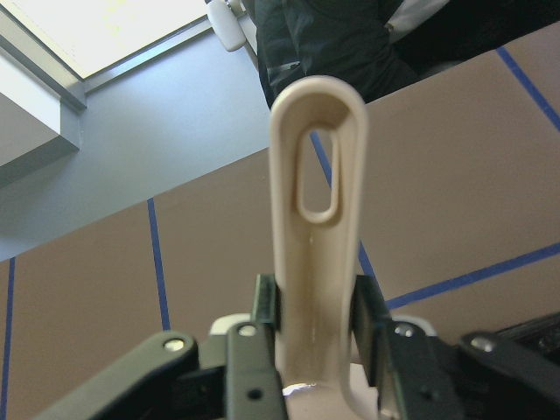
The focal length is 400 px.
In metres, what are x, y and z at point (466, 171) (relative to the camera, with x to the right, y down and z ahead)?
(0.190, -0.039, 0.421)

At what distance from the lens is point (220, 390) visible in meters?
0.10

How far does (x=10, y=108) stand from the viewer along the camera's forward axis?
1.76m

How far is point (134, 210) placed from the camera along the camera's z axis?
55.3 centimetres

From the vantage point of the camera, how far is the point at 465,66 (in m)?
0.48

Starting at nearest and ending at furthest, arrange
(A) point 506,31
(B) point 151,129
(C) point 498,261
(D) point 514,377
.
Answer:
(D) point 514,377, (C) point 498,261, (A) point 506,31, (B) point 151,129

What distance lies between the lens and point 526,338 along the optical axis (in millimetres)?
316

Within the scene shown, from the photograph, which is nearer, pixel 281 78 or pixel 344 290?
pixel 344 290

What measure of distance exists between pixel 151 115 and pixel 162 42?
47.2 centimetres

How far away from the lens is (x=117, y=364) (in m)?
0.09

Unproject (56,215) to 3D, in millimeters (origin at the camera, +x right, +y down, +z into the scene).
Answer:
(-1029, 33, 1828)

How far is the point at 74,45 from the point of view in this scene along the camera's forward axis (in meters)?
2.04

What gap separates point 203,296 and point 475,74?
0.41 m

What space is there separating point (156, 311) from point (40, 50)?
6.703ft

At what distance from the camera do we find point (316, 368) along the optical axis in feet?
0.55

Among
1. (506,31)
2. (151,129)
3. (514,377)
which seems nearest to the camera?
(514,377)

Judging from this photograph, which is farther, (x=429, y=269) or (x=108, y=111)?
(x=108, y=111)

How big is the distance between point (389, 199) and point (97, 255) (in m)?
0.38

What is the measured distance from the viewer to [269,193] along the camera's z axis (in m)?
0.49

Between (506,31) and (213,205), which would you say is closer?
(213,205)

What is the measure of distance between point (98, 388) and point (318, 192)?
1.283 feet

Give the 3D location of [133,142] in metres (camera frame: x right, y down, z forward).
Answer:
(-0.700, -0.309, 1.883)

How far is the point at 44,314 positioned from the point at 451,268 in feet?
1.63
